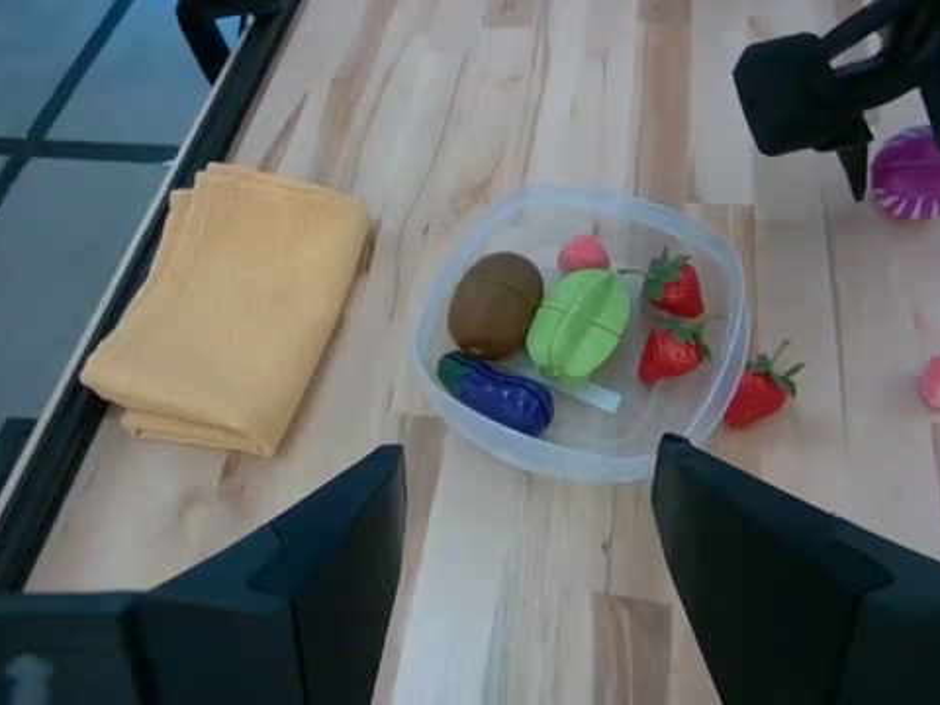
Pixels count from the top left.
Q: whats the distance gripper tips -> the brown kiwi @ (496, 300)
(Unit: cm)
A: Something like 24.8cm.
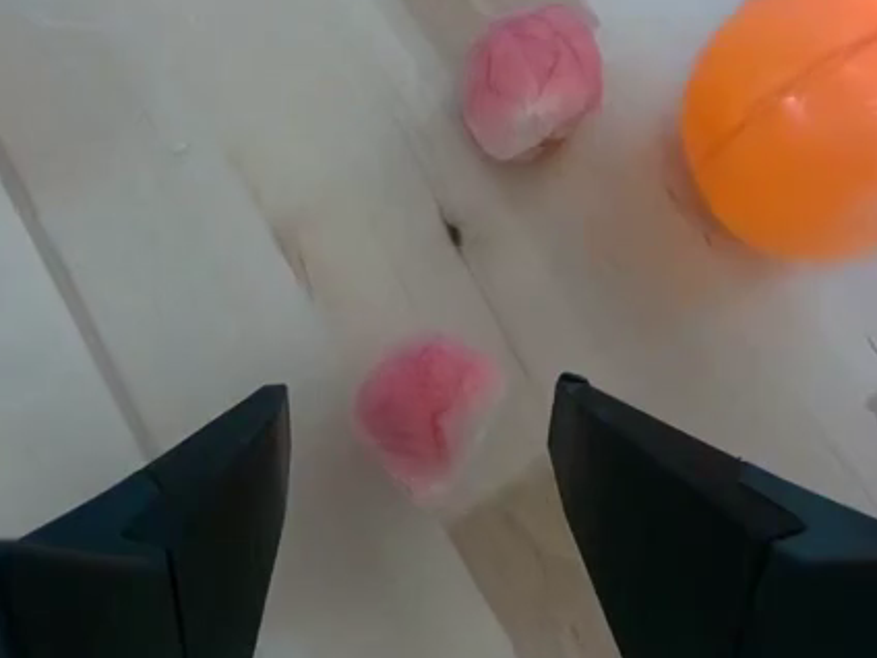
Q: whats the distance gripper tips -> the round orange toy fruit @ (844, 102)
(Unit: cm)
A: Something like 8.4cm.
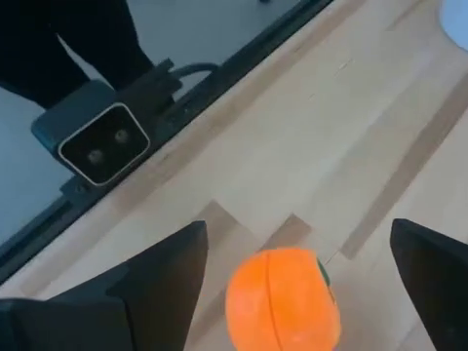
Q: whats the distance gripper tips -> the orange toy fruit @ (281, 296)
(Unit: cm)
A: Something like 3.7cm.
